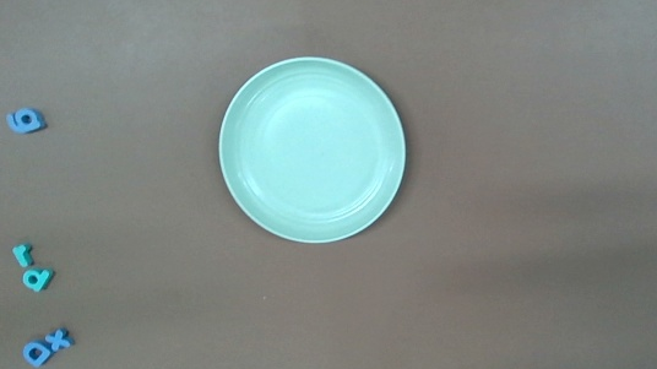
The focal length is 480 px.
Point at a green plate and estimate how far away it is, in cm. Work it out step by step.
Location: (313, 150)
Opposite edges: (218, 150), (406, 150)
Apparent span = 406 - 218 = 188 px
True span ≈ 20.0 cm
Distance from the camera = focal length * true span / apparent span = 480 * 20.0 / 188 = 51.1 cm
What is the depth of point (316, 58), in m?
0.48
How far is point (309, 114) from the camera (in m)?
0.51
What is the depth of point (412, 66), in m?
0.51
